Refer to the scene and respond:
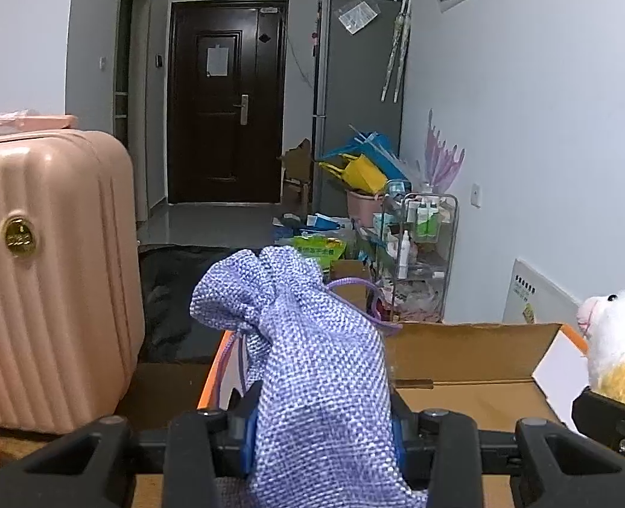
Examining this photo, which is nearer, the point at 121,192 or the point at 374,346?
the point at 374,346

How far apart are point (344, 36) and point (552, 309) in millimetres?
2132

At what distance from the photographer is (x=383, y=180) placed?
2.394 m

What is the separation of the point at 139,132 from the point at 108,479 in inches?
154.18

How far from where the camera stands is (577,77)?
3.306ft

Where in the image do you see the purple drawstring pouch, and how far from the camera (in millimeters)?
(309,362), 118 millimeters

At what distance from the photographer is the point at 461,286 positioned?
184.0 centimetres

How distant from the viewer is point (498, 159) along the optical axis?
1.511m

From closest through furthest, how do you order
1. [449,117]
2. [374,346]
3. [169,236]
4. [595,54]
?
[374,346] → [595,54] → [449,117] → [169,236]

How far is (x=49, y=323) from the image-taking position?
0.873ft

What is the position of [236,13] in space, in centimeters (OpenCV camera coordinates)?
(-75.6, -238.7, 398.6)

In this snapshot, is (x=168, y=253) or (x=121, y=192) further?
(x=168, y=253)

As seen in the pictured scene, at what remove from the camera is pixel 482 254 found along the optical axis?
1637 mm

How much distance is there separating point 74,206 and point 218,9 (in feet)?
14.699

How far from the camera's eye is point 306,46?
4144 mm

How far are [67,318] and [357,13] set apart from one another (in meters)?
2.766

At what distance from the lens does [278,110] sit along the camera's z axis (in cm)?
435.5

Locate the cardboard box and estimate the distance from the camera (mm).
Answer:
[472,362], 413 mm

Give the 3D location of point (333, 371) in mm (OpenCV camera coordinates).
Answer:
(6, 31, 116)
